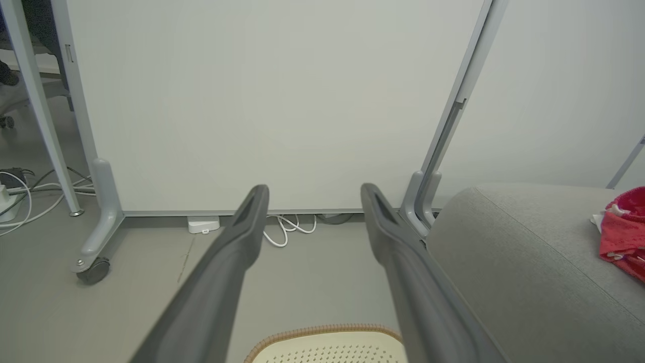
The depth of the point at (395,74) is 68 cm.
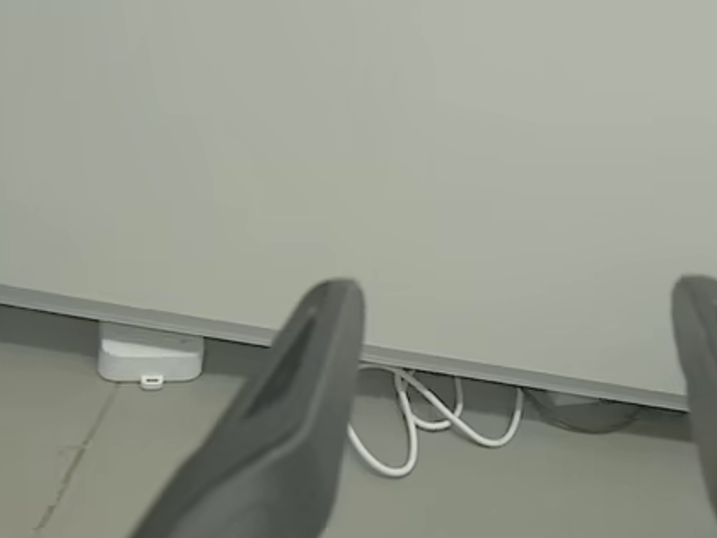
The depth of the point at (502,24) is 65 cm.
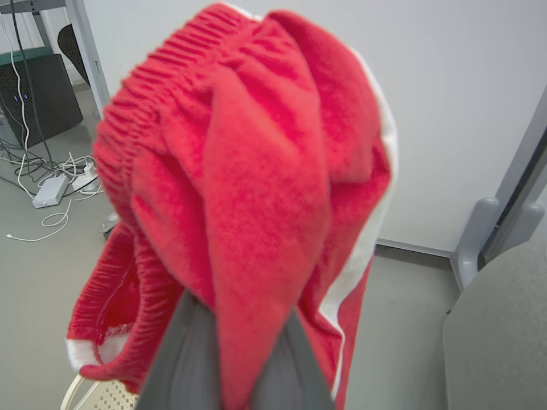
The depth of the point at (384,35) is 51 cm.
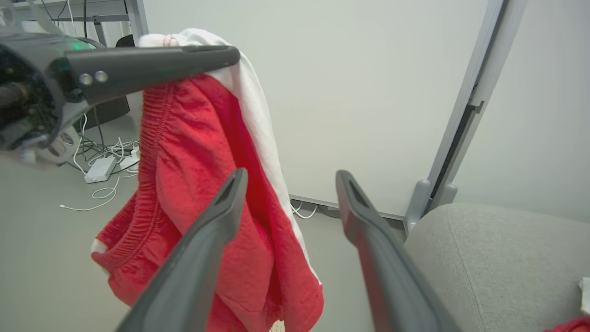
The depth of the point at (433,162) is 68 cm.
